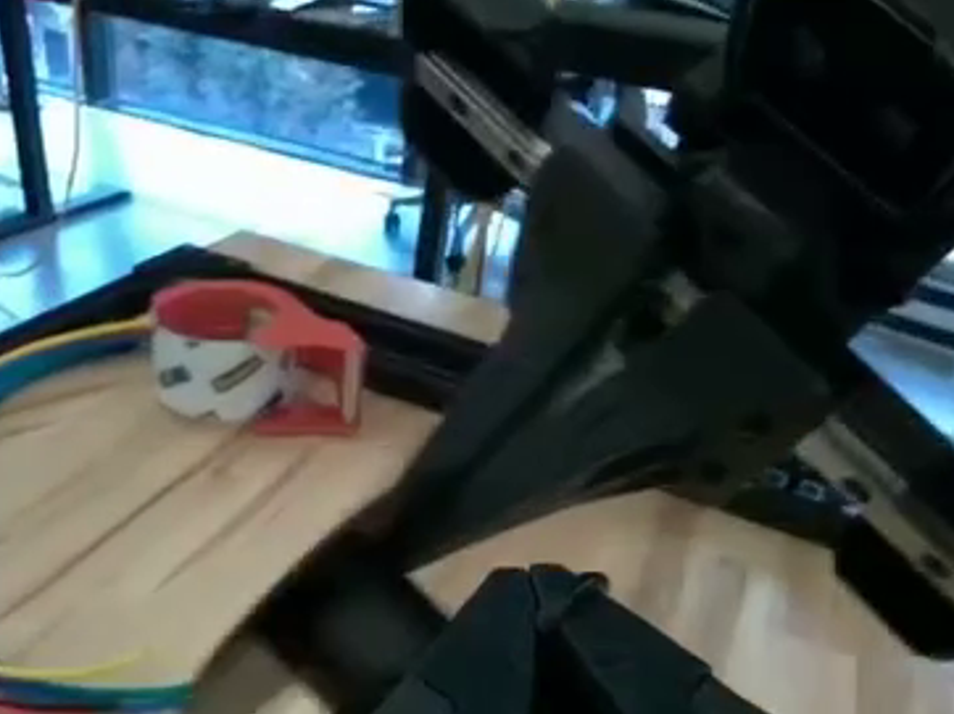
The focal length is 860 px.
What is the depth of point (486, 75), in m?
0.188
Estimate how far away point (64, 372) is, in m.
0.538
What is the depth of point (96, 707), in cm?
32.5
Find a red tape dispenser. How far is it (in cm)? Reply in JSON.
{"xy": [256, 362], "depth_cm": 49.3}
